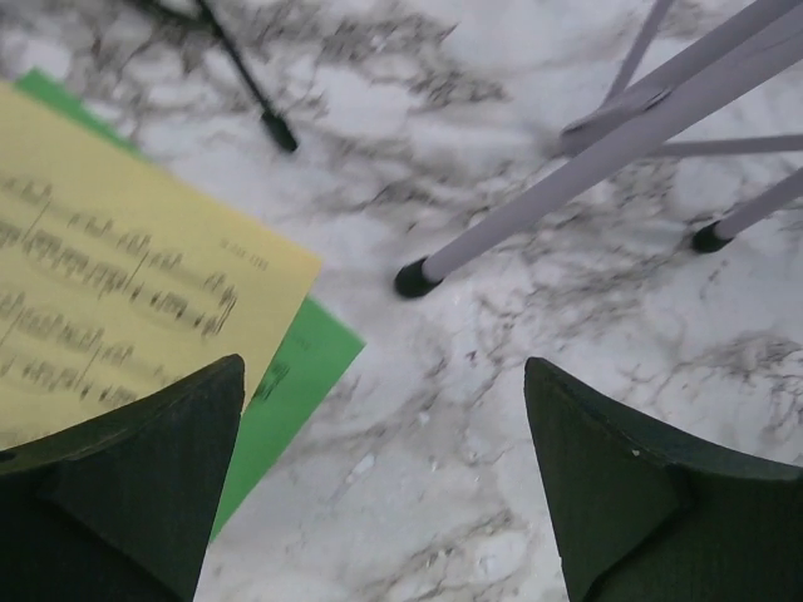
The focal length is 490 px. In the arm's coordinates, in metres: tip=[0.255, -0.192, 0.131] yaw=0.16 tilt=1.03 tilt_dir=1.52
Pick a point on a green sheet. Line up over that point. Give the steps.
Green sheet: pixel (319, 348)
Going straight down, the gripper lands at: (319, 368)
Offset right in the image ~ 0.000 m
Offset up in the image ~ 0.010 m
Image right, in the arm's axes = (cos(yaw), sin(yaw)) = (cos(0.16), sin(0.16)) = (0.987, 0.159)
Image up, in the arm's axes = (-sin(yaw), cos(yaw)) = (-0.159, 0.987)
Move = offset right * image right + offset up * image up = 0.000 * (0.987, 0.159) + 0.010 * (-0.159, 0.987) = (-0.002, 0.010) m
Target = tip + move = (0.255, -0.192) + (-0.002, 0.010) = (0.253, -0.182) m
Distance to move = sqrt((-0.002)**2 + 0.010**2) = 0.010 m
Lined up before the move (within 0.02 m)? 0.010 < 0.02, so yes
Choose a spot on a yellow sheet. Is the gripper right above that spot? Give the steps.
Yellow sheet: pixel (134, 281)
Going straight down, the gripper lands at: (319, 368)
Offset right in the image ~ -0.090 m
Offset up in the image ~ 0.042 m
Image right, in the arm's axes = (cos(yaw), sin(yaw)) = (cos(0.16), sin(0.16)) = (0.987, 0.159)
Image up, in the arm's axes = (-sin(yaw), cos(yaw)) = (-0.159, 0.987)
Move = offset right * image right + offset up * image up = -0.090 * (0.987, 0.159) + 0.042 * (-0.159, 0.987) = (-0.096, 0.027) m
Target = tip + move = (0.255, -0.192) + (-0.096, 0.027) = (0.159, -0.165) m
Distance to move = sqrt((-0.096)**2 + 0.027**2) = 0.100 m
Lined up (within 0.02 m)? 0.100 >= 0.02, so no
